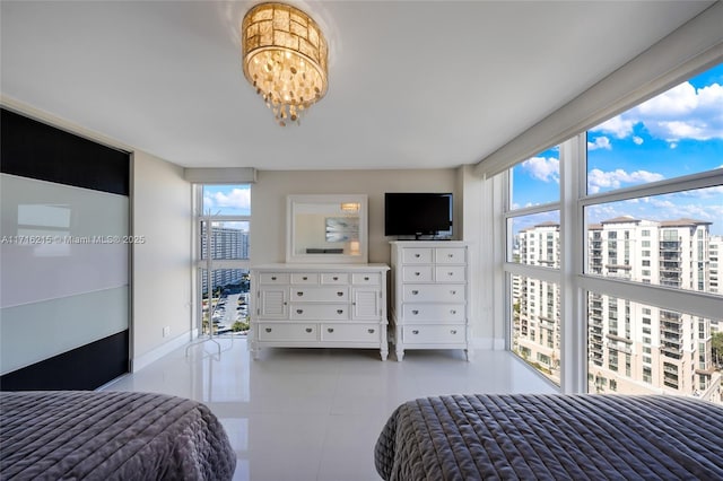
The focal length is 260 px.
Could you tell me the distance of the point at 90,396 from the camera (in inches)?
42.7

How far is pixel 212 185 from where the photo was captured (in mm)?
3533

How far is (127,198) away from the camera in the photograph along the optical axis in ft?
8.53

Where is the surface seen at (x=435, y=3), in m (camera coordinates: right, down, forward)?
(0.30, -0.96, 1.04)

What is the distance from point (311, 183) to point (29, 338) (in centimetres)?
274

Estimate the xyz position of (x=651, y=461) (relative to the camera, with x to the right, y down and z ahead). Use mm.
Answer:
(830, 632, 733)

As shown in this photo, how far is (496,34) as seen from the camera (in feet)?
3.90

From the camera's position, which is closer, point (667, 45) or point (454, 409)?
point (454, 409)

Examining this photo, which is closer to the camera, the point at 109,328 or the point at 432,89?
the point at 432,89

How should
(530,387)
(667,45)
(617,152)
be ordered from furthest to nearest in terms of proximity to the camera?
(530,387) > (617,152) > (667,45)

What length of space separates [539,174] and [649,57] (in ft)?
4.22

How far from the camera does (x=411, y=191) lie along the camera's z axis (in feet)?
11.0

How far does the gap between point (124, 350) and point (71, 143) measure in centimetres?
196

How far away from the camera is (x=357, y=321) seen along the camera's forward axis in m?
2.87

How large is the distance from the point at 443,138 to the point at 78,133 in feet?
10.3

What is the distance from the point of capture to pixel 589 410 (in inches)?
38.5

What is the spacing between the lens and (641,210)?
1.59m

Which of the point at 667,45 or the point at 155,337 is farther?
the point at 155,337

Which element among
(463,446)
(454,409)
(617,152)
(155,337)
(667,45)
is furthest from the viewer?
(155,337)

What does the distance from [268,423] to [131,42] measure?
241 centimetres

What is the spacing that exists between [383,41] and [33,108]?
8.31ft

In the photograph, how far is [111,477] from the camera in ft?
2.49

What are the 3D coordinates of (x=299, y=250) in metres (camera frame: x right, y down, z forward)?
(-0.82, 0.13, 3.42)
